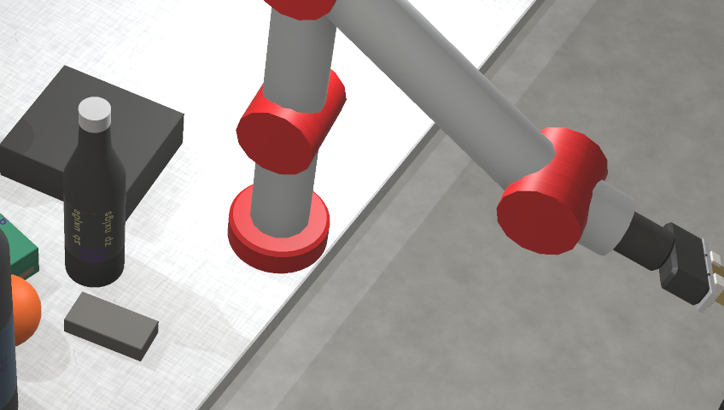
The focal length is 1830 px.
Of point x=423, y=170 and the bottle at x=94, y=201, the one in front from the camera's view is the bottle at x=94, y=201.
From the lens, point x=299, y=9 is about 161 cm away.
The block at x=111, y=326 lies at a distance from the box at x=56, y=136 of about 24 cm.
